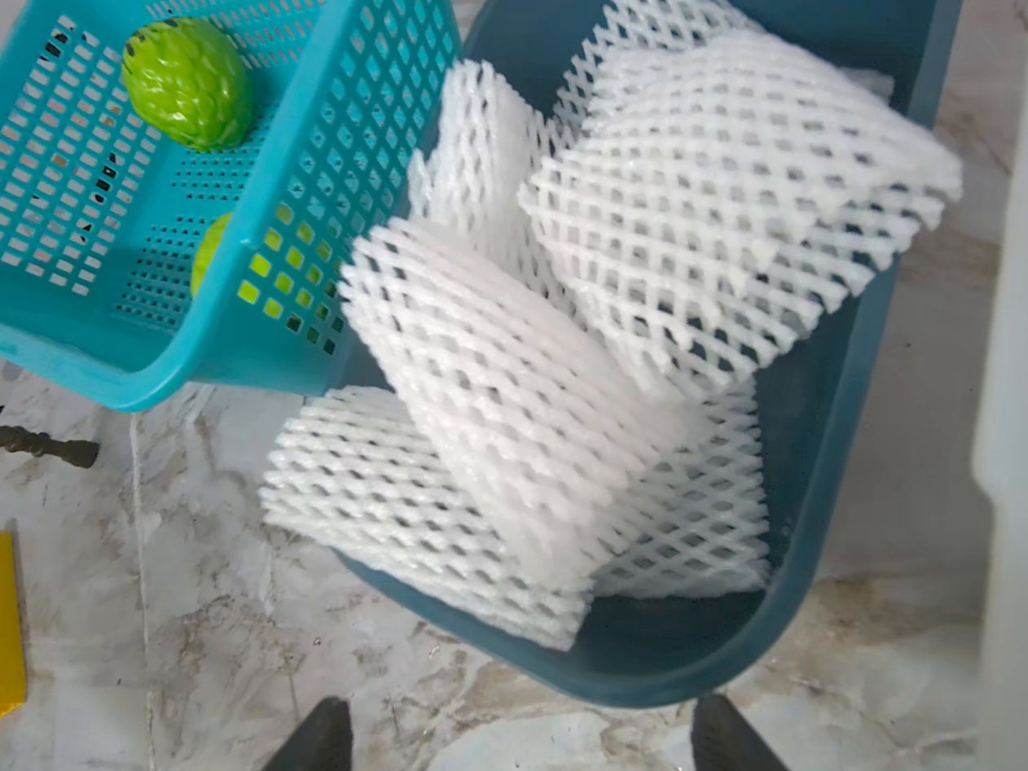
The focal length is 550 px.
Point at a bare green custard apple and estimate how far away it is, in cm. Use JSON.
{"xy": [184, 72], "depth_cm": 34.1}
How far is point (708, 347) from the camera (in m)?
0.14
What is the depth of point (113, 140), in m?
0.41
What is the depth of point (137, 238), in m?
0.42
